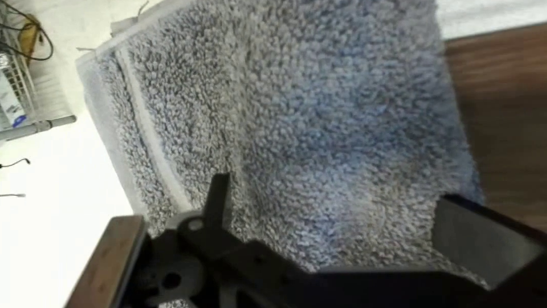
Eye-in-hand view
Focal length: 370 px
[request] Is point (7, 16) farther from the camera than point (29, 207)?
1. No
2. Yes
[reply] 1
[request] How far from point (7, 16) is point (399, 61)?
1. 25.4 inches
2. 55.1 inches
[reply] 2
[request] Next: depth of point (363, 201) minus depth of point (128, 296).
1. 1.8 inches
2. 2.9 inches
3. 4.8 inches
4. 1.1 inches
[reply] 2
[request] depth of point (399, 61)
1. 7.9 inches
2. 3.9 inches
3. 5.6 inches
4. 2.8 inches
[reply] 3
